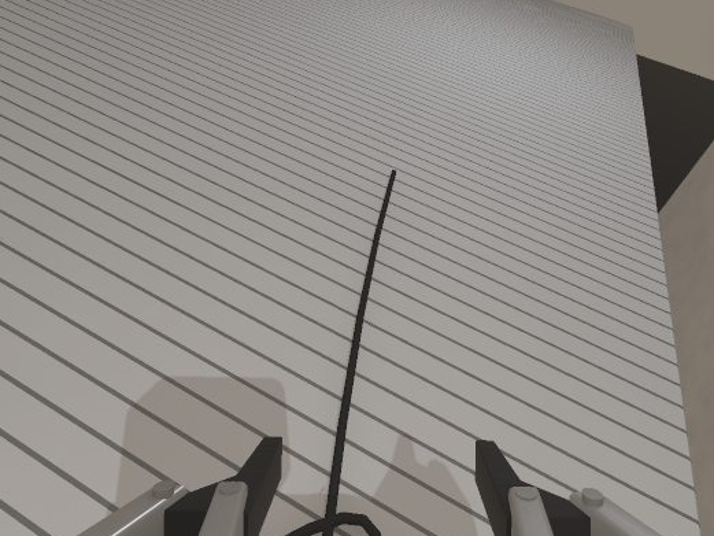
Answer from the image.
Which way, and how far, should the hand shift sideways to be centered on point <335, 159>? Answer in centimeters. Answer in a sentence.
The left/right gap between the gripper fingers and point <335, 159> measures 3.9 cm left.
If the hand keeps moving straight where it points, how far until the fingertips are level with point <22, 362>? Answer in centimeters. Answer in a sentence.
The remaining forward travel before the fingers are even with point <22, 362> is 6.7 cm.
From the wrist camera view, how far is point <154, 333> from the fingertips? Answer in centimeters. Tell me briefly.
Point <154, 333> sits 14.4 cm from the gripper's fingertips.
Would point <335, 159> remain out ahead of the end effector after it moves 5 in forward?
Yes
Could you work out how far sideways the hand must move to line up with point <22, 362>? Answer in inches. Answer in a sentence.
The side-to-side move that centers the gripper on point <22, 362> is 6.2 in left.
